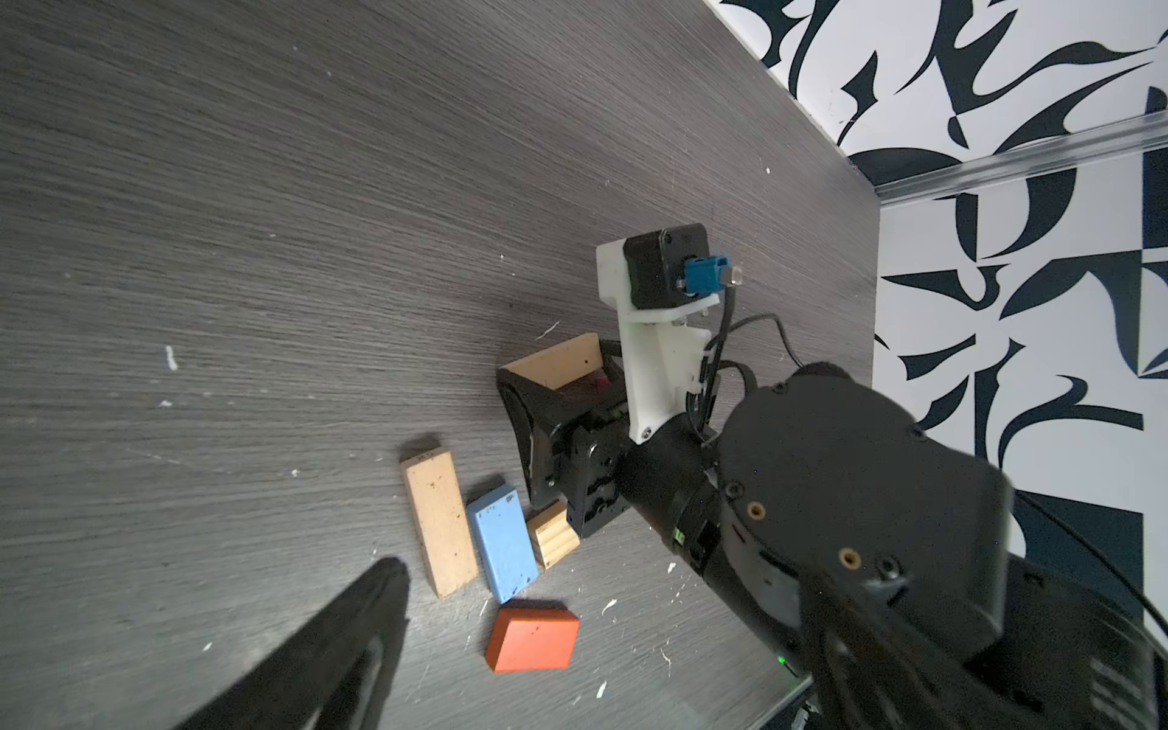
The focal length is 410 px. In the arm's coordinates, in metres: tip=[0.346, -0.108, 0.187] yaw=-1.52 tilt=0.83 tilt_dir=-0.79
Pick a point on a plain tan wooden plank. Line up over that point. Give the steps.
Plain tan wooden plank: at (555, 364)
Spot straight below the gripper: (398, 459)
Gap right in the picture: about 0.095 m
Gap up in the picture: about 0.050 m
Picture right, in the arm's axes = (cos(yaw), sin(yaw)) = (cos(-1.52), sin(-1.52)) = (0.051, -0.999)
Picture up, in the arm's axes = (-sin(yaw), cos(yaw)) = (0.999, 0.051)
Move = gap right * picture right + gap up * picture up = 0.095 * (0.051, -0.999) + 0.050 * (0.999, 0.051) = (0.055, -0.092) m
Target = tip + move = (0.346, -0.108) + (0.055, -0.092) = (0.401, -0.200) m
Distance to move = sqrt(0.055^2 + (-0.092)^2) = 0.107 m
Lined up to begin with (within 0.02 m)? 0.107 >= 0.02, so no
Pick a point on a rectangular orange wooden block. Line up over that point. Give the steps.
Rectangular orange wooden block: at (534, 634)
Spot straight below the gripper: (398, 459)
Gap right in the picture: about 0.083 m
Gap up in the picture: about -0.116 m
Picture right, in the arm's axes = (cos(yaw), sin(yaw)) = (cos(-1.52), sin(-1.52)) = (0.051, -0.999)
Picture up, in the arm's axes = (-sin(yaw), cos(yaw)) = (0.999, 0.051)
Move = gap right * picture right + gap up * picture up = 0.083 * (0.051, -0.999) + (-0.116) * (0.999, 0.051) = (-0.112, -0.089) m
Target = tip + move = (0.346, -0.108) + (-0.112, -0.089) = (0.234, -0.197) m
Distance to move = sqrt((-0.112)^2 + (-0.089)^2) = 0.143 m
Lined up to begin with (within 0.02 m)? 0.143 >= 0.02, so no
